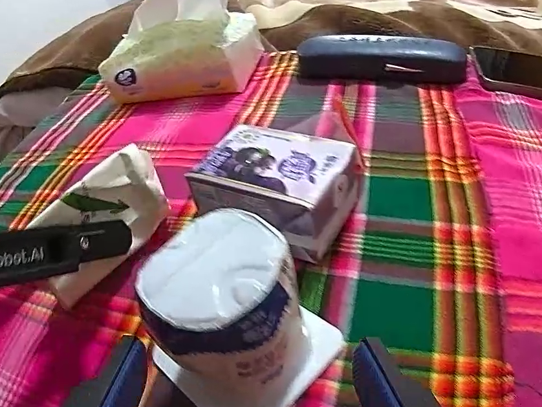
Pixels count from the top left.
<question>Working up from the photo's lower edge, would the tissue pack be met later than the yogurt cup?</question>
<answer>Yes</answer>
<question>If you swept your gaze across the photo from one side edge to the other, which edge, right or left, should you start from to reach the tissue pack as late as possible?</question>
<answer>Right</answer>
<question>If the tissue pack were perfectly sharp in this shot, would any blur on the yogurt cup come from it being in front of the focus or behind the focus?</question>
<answer>In front of the focus</answer>
<question>If something moved straight from the lens to each object at the same pace, which trip, to the tissue pack or the yogurt cup, would be quicker?</question>
<answer>The yogurt cup</answer>
